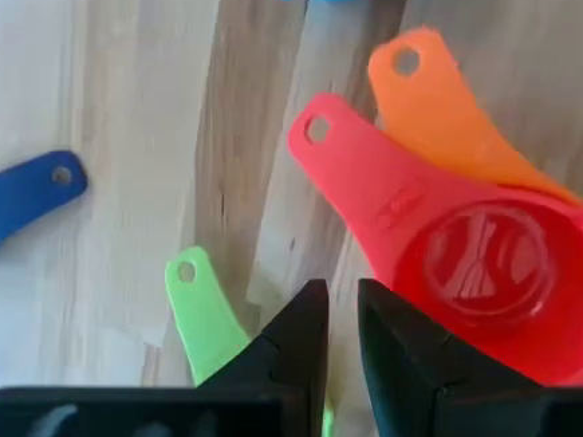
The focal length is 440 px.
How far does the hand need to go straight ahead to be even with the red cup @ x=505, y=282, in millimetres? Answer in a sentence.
The approach depth from the fingertips to the red cup @ x=505, y=282 is about 75 millimetres.
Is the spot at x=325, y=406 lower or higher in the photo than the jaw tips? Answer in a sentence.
The spot at x=325, y=406 is lower in the photo.
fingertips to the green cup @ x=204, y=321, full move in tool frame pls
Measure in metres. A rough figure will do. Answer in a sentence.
The hand-frame displacement from the fingertips to the green cup @ x=204, y=321 is 0.06 metres left, 0.06 metres down and 0.09 metres forward.
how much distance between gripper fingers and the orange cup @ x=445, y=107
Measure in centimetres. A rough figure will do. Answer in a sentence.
Measured at the fingertips, my distance to the orange cup @ x=445, y=107 is 8 centimetres.
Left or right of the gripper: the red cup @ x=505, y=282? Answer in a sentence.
In this image, the red cup @ x=505, y=282 sits on the gripper's right.
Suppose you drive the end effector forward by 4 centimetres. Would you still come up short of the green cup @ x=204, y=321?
Yes
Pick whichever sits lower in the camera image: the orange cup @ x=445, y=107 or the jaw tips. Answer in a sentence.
The jaw tips are lower in the camera image.
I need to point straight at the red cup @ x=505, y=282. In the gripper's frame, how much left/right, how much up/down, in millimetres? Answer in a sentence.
In gripper coordinates, pointing the fingers straight at the red cup @ x=505, y=282 calls for a shift of 77 millimetres right and 33 millimetres down.
